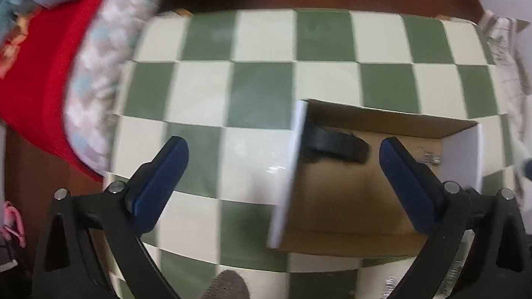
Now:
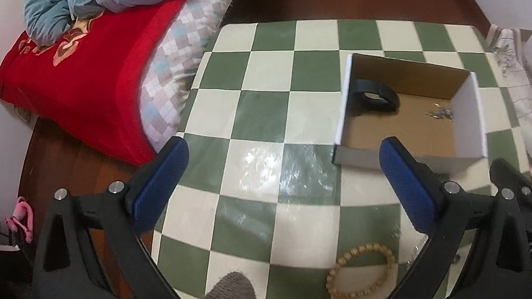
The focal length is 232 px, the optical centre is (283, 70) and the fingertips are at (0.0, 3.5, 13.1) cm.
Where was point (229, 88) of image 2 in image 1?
[153, 118]
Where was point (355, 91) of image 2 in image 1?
[310, 146]
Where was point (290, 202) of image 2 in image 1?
[227, 264]
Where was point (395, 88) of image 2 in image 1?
[368, 130]
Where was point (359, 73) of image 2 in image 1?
[315, 119]
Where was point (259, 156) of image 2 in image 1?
[191, 211]
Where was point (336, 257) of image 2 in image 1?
out of view
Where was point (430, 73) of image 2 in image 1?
[416, 120]
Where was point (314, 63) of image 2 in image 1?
[258, 81]
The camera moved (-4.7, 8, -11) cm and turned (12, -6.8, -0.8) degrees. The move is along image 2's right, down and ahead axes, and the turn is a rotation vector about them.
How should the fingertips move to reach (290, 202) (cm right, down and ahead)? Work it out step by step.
In image 1: (227, 264)
Lens distortion: too large to triangulate
Depth ≈ 24.4 cm
Right of the camera ≈ 0.8 cm
Down from the camera ≈ 15.8 cm
From the fingertips = (right, down, depth) − fingertips = (0.8, 15.8, 24.4) − (0.0, 3.5, 13.1) = (0.8, 12.3, 11.3) cm
Between the fingers? no
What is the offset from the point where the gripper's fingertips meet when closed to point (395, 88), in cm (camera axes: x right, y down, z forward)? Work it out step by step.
In image 1: (368, 130)
Lens distortion: small
With the camera's turn undone = (368, 130) rotated by (-12, 6.8, 0.8) degrees = (409, 193)
Parallax in y = 193 − 88 = 105 px
Pixels from centre = 193 − 70 = 123 px
Depth = (focal length × move down − pixels from centre × move ahead) ÷ parallax = (232 × 8 − 123 × (-11)) ÷ 105 = (1856 − (-1353)) ÷ 105 = 3209 ÷ 105 = 30.6 cm
Right of the camera ≈ 16.2 cm
Down from the camera ≈ 2.7 cm
From the fingertips = (right, down, depth) − fingertips = (16.2, 2.7, 30.6) − (0.0, 3.5, 13.1) = (16.2, -0.8, 17.5) cm
Between the fingers? no
